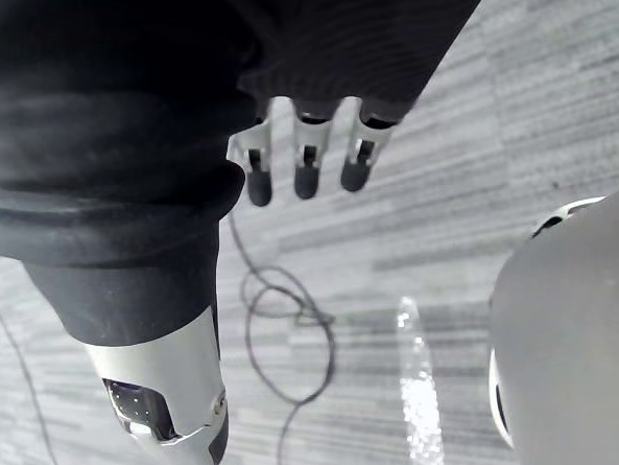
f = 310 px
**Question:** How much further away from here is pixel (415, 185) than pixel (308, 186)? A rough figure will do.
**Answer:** 374 mm

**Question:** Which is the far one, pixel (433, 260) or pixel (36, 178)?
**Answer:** pixel (433, 260)

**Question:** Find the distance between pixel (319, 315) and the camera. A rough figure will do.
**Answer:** 675 mm

